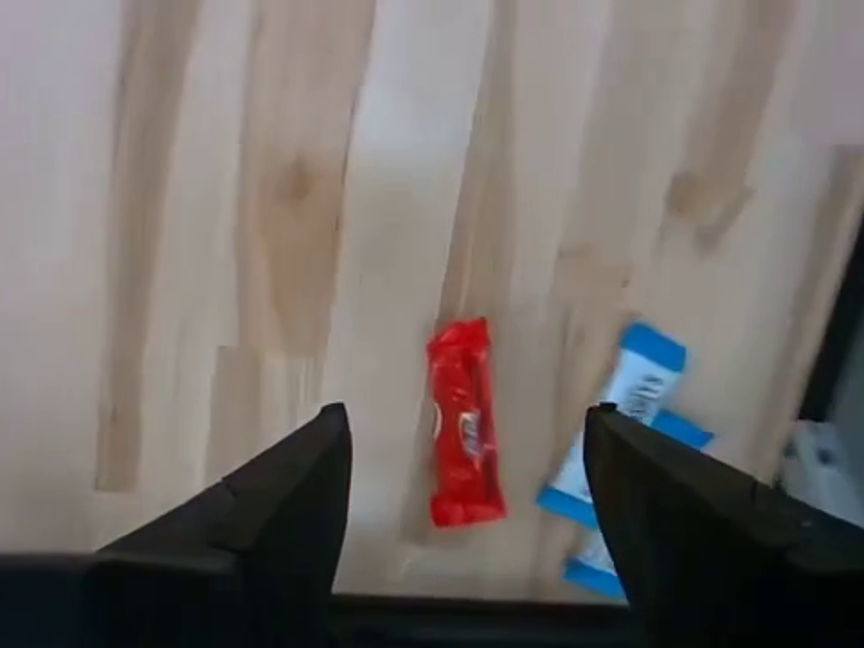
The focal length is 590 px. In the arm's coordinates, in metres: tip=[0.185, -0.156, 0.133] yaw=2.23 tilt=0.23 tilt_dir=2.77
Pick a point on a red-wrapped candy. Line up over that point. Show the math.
Red-wrapped candy: pixel (467, 503)
Going straight down, the gripper lands at: (378, 302)
Offset right in the image ≈ 0.034 m
Offset up in the image ≈ -0.086 m
Image right, in the arm's axes = (cos(yaw), sin(yaw)) = (cos(2.23), sin(2.23)) = (-0.612, 0.790)
Image up, in the arm's axes = (-sin(yaw), cos(yaw)) = (-0.790, -0.612)
Move = offset right × image right + offset up × image up = 0.034 × (-0.612, 0.790) + (-0.086) × (-0.790, -0.612) = (0.047, 0.079) m
Goal = tip + move = (0.185, -0.156) + (0.047, 0.079) = (0.232, -0.077) m
Distance to move = √(0.047² + 0.079²) = 0.092 m
Lined up before the move (within 0.02 m)? 0.092 ≥ 0.02, so no
